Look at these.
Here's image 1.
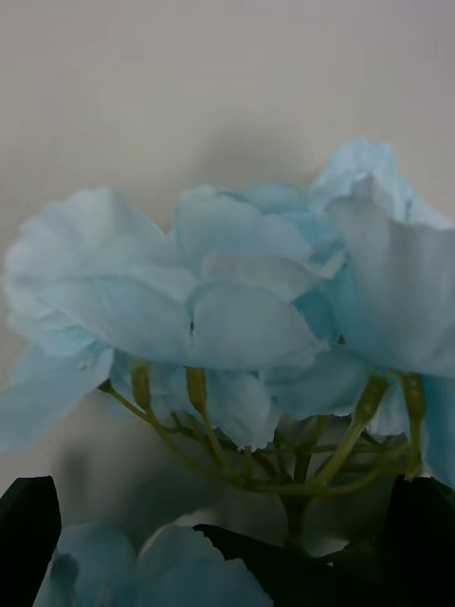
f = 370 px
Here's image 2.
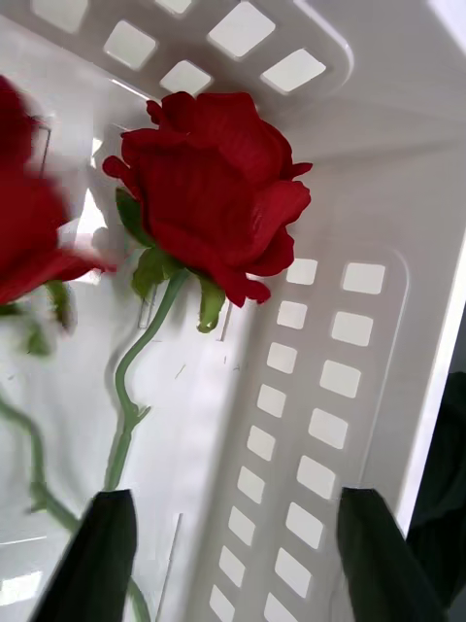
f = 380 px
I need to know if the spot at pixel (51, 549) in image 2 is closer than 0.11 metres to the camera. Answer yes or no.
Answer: No
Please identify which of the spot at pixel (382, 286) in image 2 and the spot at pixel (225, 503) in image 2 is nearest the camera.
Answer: spot at pixel (382, 286) in image 2
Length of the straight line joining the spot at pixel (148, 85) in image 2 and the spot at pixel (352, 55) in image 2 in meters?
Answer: 0.09
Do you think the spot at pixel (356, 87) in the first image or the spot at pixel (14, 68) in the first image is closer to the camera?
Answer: spot at pixel (14, 68) in the first image
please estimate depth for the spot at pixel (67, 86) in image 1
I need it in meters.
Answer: 0.10
